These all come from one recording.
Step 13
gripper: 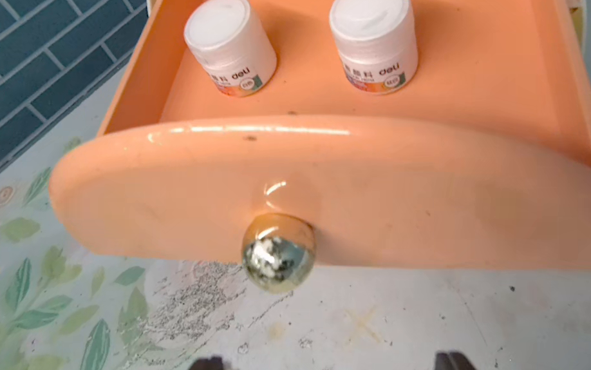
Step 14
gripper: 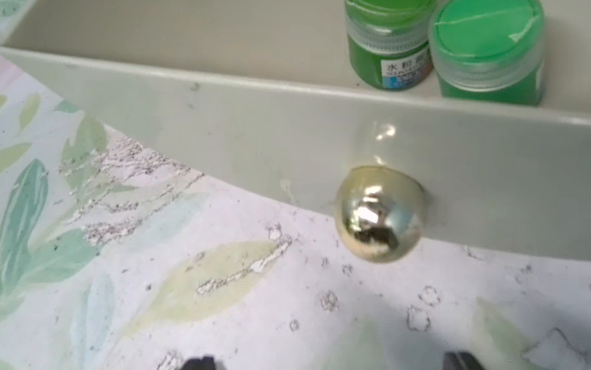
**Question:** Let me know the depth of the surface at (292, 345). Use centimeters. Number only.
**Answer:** 16.1

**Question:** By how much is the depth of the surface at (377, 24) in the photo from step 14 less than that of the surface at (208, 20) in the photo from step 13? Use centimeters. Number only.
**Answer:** 3.7

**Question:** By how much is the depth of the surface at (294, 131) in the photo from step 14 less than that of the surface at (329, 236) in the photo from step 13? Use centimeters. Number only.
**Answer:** 3.9

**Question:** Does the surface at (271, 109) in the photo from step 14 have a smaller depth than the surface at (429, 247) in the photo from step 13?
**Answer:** yep

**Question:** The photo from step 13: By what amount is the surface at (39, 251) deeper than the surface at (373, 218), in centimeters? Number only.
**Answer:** 33.1

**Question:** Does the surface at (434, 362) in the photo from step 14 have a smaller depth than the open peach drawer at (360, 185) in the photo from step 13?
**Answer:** nope

